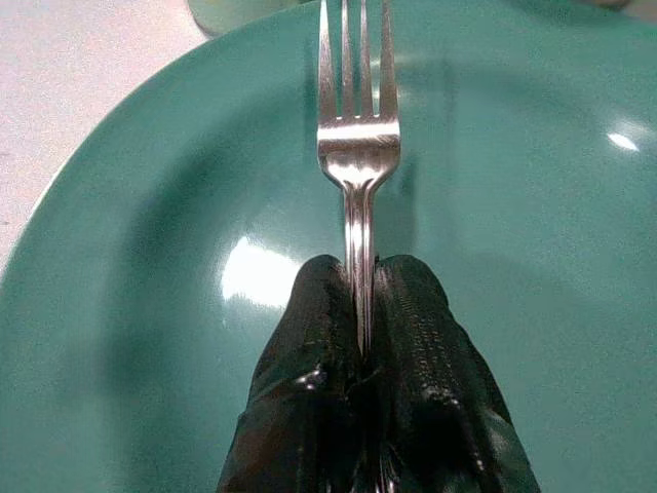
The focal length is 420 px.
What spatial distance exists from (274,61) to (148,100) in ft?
0.13

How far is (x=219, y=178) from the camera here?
12.9cm

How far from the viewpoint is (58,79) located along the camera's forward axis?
182mm

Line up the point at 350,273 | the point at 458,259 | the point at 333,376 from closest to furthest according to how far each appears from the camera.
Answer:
the point at 333,376 < the point at 350,273 < the point at 458,259

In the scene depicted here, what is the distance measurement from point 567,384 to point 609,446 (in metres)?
0.02

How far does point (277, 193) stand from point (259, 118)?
0.97 inches

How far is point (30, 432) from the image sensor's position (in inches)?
3.71

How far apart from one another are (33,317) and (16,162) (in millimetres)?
88

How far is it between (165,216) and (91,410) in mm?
54

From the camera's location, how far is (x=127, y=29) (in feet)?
0.64

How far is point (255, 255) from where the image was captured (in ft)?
0.40

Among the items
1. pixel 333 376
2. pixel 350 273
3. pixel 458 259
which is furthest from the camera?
pixel 458 259

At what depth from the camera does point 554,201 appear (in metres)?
0.12

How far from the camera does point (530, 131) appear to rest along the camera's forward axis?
13.1cm

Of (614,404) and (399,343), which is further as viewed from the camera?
(614,404)

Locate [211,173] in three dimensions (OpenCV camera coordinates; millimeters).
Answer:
(-36, -21, 129)

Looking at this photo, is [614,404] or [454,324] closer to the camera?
[454,324]

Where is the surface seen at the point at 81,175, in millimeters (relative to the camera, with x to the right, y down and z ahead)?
(-70, -19, 116)

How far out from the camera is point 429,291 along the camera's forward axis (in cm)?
7.7

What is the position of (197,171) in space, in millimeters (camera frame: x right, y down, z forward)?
(-40, -21, 127)

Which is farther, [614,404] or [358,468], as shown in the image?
[614,404]

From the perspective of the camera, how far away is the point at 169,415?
0.341 ft

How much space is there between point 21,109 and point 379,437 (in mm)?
194
